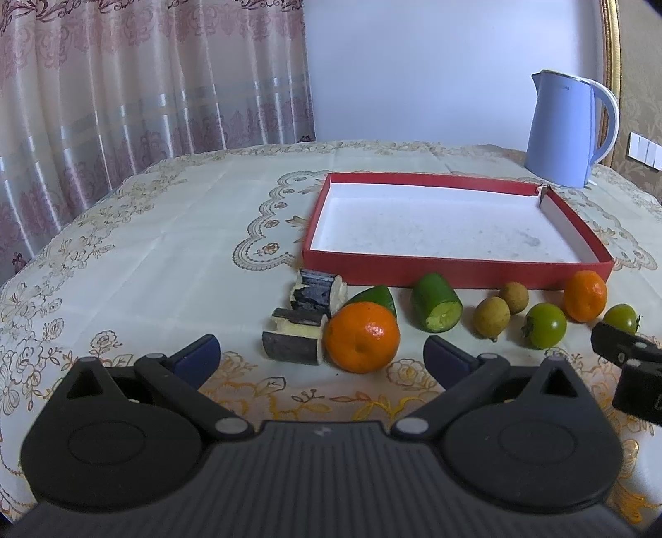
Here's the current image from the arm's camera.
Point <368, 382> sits 175 mm from the camera.
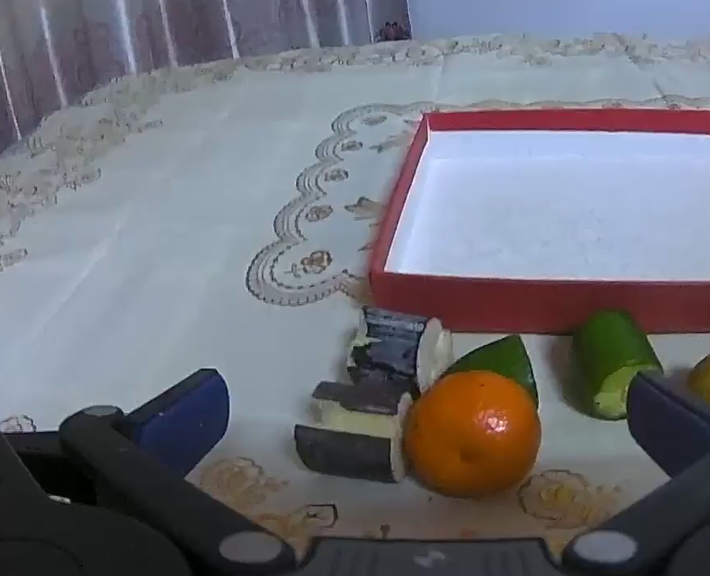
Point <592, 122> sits 371 mm from the camera.
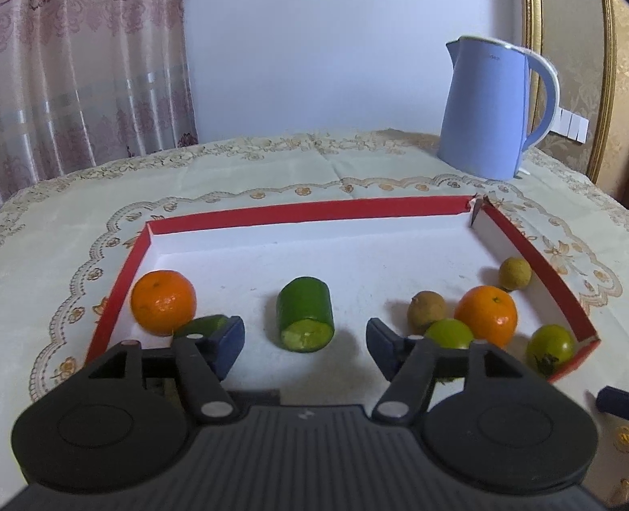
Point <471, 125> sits 387 mm from the camera.
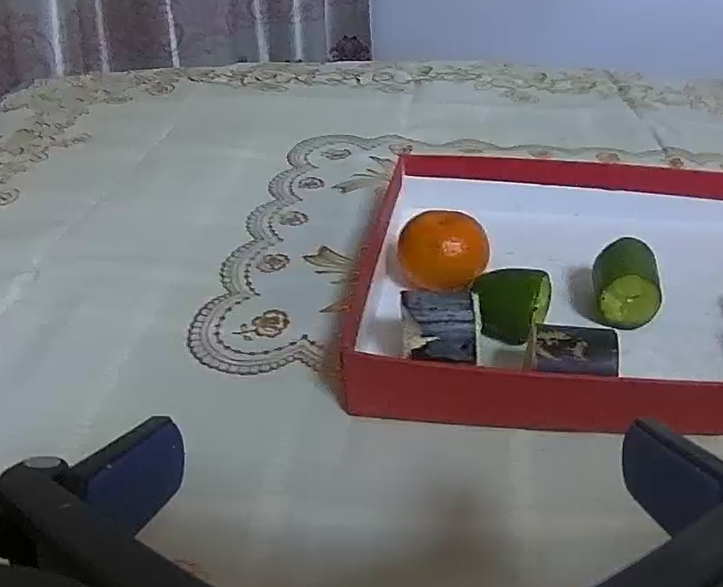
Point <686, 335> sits 291 mm from the camera.
